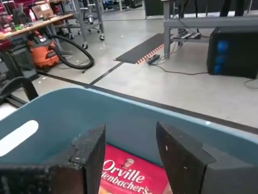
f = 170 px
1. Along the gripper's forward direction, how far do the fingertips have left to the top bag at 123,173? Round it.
The top bag at 123,173: 0.07 m.
